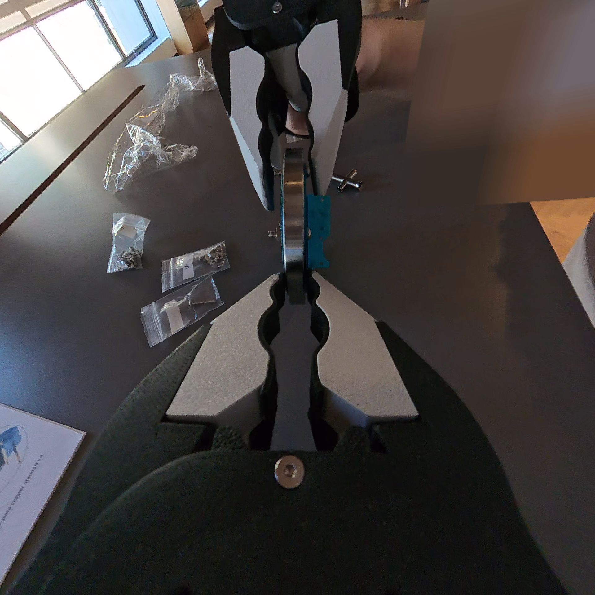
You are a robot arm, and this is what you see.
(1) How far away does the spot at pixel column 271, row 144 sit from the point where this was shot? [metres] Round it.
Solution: roughly 0.17 m
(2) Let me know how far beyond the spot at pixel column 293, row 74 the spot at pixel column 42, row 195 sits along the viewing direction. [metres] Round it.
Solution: roughly 0.18 m
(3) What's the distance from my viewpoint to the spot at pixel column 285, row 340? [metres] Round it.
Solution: roughly 0.18 m
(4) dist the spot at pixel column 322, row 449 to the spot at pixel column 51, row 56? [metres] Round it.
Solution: roughly 5.18 m
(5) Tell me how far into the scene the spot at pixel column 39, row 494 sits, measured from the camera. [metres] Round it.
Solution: roughly 0.15 m
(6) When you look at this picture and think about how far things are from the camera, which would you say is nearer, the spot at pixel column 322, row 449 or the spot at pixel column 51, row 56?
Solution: the spot at pixel column 322, row 449
